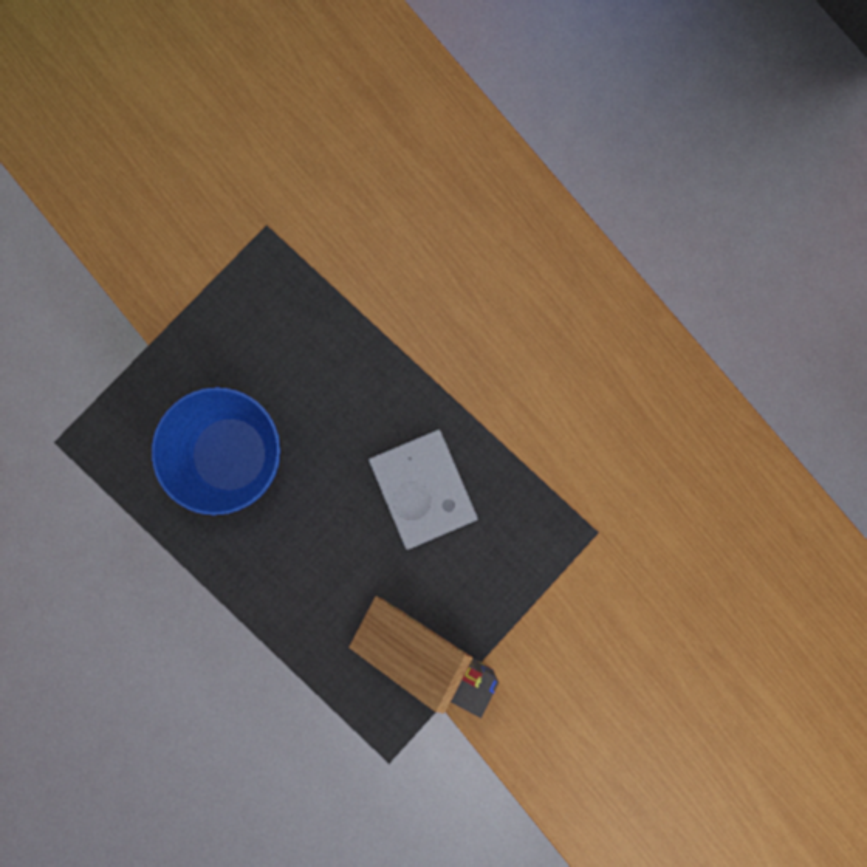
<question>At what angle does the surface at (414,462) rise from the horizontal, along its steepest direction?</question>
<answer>1 degree</answer>
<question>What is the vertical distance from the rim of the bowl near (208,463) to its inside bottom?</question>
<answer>6.8 centimeters</answer>
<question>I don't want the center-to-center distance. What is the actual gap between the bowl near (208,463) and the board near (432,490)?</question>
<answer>10.9 centimeters</answer>
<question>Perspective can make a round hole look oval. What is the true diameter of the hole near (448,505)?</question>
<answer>1.6 centimeters</answer>
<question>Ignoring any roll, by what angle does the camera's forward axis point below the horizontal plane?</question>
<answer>85 degrees</answer>
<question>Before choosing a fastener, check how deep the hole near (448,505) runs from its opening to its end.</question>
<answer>0.8 centimeters</answer>
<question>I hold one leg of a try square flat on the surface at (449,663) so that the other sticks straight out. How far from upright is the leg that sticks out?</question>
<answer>38 degrees</answer>
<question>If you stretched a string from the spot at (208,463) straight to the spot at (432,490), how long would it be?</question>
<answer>27.7 centimeters</answer>
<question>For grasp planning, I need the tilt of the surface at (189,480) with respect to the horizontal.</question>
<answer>60 degrees</answer>
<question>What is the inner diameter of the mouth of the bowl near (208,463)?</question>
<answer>14.1 centimeters</answer>
